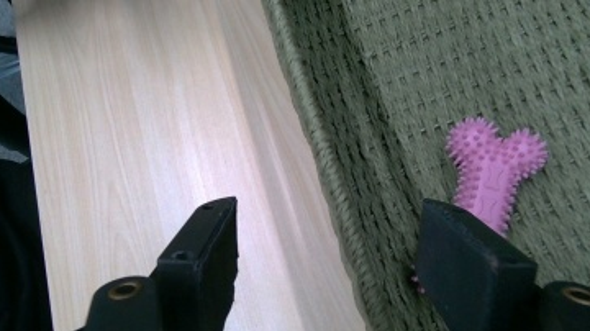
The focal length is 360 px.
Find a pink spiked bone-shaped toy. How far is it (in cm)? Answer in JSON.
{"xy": [497, 161], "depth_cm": 21.8}
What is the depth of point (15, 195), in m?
0.401
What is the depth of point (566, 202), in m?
0.231
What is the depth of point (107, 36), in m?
0.335
